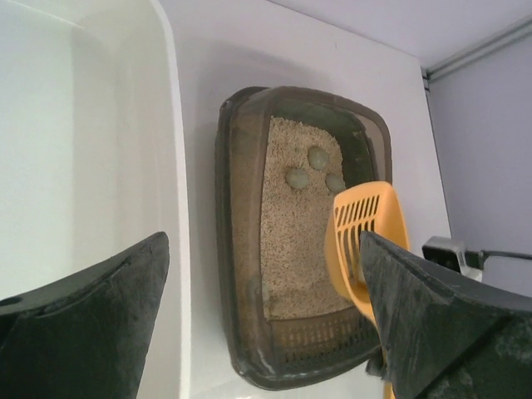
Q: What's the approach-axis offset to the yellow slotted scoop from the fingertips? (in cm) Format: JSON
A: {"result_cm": 11.3}
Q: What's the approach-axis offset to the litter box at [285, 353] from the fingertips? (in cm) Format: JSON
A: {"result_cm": 1.3}
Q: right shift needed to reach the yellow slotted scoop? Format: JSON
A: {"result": true}
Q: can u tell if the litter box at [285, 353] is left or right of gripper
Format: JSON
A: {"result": "right"}
